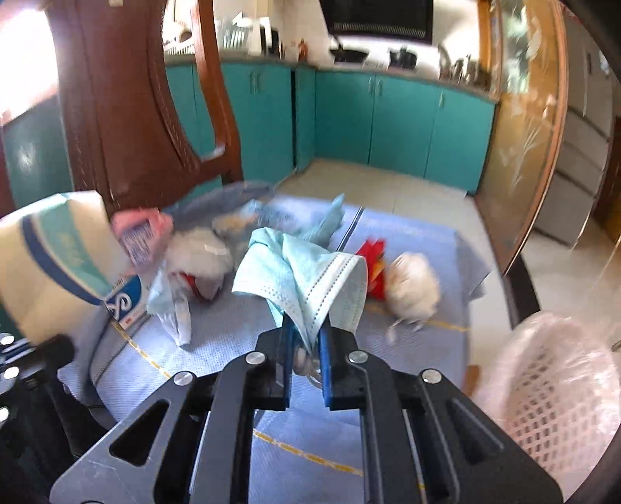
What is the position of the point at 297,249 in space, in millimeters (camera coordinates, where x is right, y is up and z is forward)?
(-6, 1, 125)

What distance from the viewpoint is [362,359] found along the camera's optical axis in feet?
0.251

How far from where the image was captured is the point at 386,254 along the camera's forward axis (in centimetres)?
29.5

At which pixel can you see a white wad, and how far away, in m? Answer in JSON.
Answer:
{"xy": [413, 287], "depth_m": 0.200}

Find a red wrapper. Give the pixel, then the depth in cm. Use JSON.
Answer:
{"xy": [375, 264], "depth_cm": 19.8}

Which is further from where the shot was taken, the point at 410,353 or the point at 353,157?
the point at 353,157

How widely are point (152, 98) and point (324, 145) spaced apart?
5.267 feet

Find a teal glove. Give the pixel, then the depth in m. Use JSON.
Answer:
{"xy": [330, 221], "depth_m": 0.267}

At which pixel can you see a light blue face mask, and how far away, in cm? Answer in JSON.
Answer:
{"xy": [307, 271], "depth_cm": 11.3}

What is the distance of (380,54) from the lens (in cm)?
134.6

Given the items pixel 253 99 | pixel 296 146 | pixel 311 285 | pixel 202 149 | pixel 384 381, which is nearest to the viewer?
pixel 384 381

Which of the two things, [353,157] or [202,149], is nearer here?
[202,149]

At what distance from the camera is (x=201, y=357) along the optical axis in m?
0.189

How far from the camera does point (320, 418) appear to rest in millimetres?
147

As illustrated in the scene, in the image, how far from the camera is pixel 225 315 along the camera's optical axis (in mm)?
228

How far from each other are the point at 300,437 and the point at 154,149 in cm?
36.0

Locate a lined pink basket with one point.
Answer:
[551,388]

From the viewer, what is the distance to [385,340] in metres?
0.199

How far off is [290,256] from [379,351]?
132 mm

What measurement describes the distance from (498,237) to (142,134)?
1.427m

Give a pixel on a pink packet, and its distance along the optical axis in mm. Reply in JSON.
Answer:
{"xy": [142, 233], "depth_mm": 208}

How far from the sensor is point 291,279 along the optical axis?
0.111m

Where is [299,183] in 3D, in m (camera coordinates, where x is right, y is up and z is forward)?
(-0.050, 0.433, 1.489)
